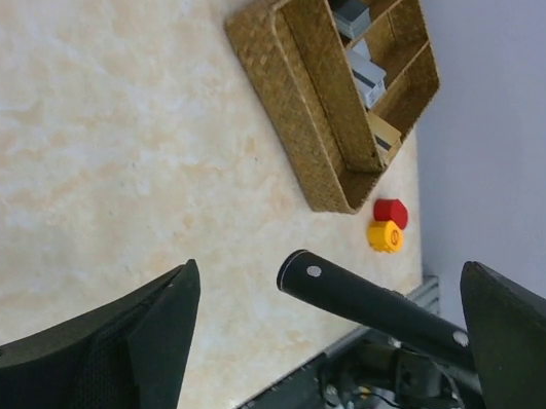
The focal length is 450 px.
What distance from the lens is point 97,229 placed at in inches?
14.57

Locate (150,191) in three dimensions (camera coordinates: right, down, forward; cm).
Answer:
(-10.5, -1.1, 40.4)

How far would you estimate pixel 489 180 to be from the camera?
0.77 metres

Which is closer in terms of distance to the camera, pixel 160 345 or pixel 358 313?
pixel 160 345

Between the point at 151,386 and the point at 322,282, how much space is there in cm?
10.9

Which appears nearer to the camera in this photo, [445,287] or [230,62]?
[230,62]

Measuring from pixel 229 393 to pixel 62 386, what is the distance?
1.414 ft

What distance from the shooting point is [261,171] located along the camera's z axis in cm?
50.3

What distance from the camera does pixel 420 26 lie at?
0.69 m

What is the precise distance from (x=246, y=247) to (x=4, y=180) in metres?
0.23

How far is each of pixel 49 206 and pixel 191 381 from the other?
21.1cm

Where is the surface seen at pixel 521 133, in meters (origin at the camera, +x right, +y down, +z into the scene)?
(0.429, -0.124, 0.720)

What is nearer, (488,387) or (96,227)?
(488,387)

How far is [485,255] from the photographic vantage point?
0.79m

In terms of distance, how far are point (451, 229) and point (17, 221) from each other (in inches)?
28.50

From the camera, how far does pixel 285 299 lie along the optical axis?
0.54 metres

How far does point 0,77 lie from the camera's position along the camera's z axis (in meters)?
0.32

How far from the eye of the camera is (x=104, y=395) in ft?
0.29

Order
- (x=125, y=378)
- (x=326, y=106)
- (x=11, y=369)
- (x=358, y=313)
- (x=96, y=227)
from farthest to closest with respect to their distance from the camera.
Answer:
(x=326, y=106) > (x=96, y=227) > (x=358, y=313) > (x=125, y=378) > (x=11, y=369)

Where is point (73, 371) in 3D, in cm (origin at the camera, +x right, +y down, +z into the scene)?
(-3.4, 2.9, 7.9)

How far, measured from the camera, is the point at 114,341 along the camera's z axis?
9.3 cm

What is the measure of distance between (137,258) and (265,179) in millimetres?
174

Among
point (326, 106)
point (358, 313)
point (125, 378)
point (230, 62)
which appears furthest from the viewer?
point (326, 106)
